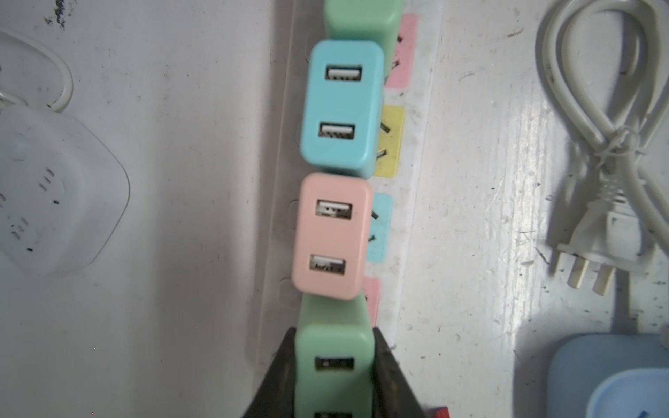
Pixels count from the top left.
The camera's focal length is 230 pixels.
Judging by eye, the pink plug at (x=331, y=235) is 8.1 centimetres from the camera.
Looking at the green plug at (x=333, y=365) and the point at (x=417, y=316), the one further back is the point at (x=417, y=316).
Taking depth into account, the green plug at (x=333, y=365) and the pink plug at (x=331, y=235) are 3.9 centimetres apart.
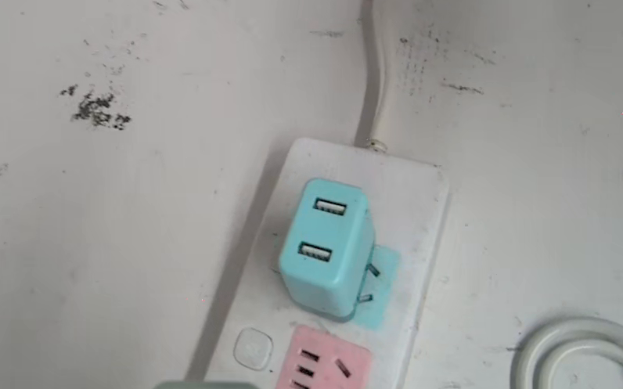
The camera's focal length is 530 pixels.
Judging by eye, the pink socket at (x=325, y=379) is 22.6 centimetres from the camera.
Looking at the point at (x=607, y=208) and the blue plug at (x=322, y=246), the one further back is the point at (x=607, y=208).
Taking depth into account, the point at (x=403, y=59) and the white power strip at (x=419, y=221) are 11.0 centimetres apart.
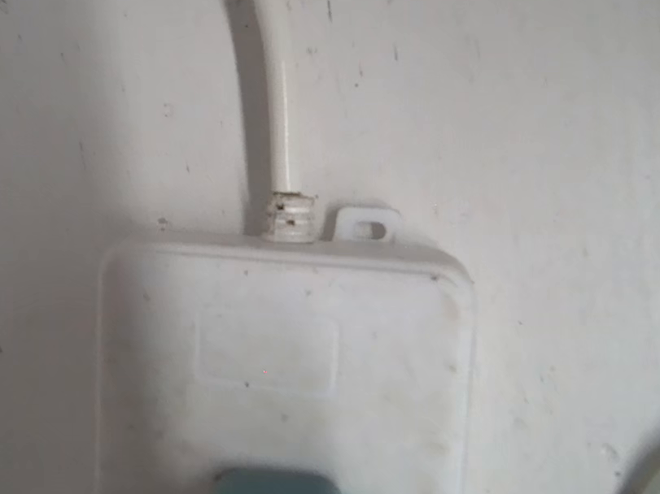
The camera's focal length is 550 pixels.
Judging by eye, the white power strip at (x=286, y=357) is 10.7 centimetres from the camera.
Looking at the point at (x=560, y=251) and the point at (x=274, y=344), the one further back is the point at (x=560, y=251).
Taking depth into account, the point at (x=13, y=262) and the white power strip at (x=286, y=357) are 9.4 centimetres apart.
